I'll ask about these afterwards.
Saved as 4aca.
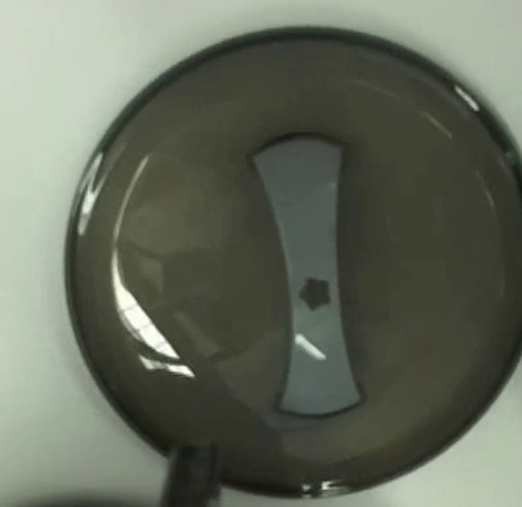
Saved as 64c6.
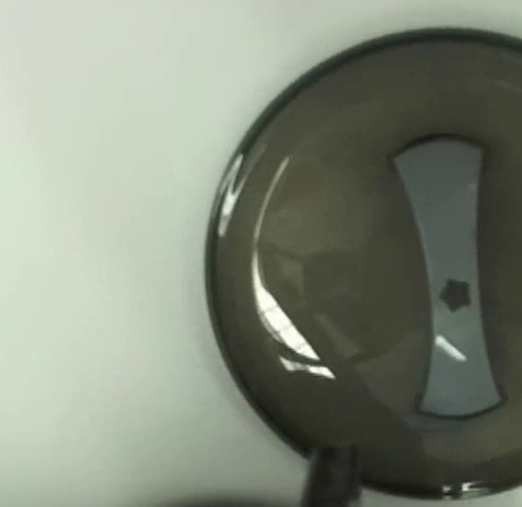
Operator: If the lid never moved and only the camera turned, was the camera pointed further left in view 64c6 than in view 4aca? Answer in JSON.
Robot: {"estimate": "yes"}
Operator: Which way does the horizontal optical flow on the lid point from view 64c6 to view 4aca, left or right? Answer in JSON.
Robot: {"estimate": "left"}
